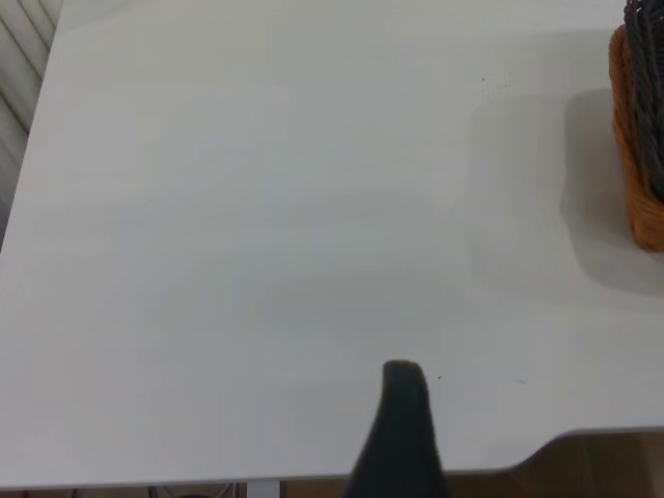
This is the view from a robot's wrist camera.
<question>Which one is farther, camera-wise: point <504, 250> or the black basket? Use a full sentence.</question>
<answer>Seen from the camera, of point <504, 250> and the black basket the further one is point <504, 250>.</answer>
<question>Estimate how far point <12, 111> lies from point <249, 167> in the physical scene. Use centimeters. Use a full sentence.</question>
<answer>Measured point to point, point <249, 167> and point <12, 111> are 30 centimetres apart.</answer>
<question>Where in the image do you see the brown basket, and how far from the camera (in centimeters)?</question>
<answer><638, 175>, 45 centimetres</answer>
